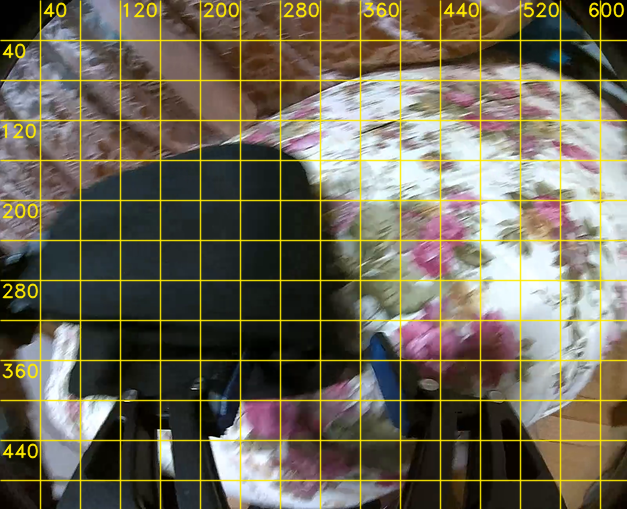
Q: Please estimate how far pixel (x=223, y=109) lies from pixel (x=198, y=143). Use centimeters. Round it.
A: About 12 cm
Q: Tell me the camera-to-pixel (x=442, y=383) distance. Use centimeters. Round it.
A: About 10 cm
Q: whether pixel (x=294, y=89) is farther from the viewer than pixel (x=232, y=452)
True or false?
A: True
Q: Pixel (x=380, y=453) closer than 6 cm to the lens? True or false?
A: False
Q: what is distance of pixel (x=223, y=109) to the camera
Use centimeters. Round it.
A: About 41 cm
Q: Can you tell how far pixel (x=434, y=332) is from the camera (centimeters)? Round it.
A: About 12 cm
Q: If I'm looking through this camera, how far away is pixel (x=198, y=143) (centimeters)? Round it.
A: About 48 cm
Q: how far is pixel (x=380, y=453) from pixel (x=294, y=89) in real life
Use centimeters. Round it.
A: About 64 cm
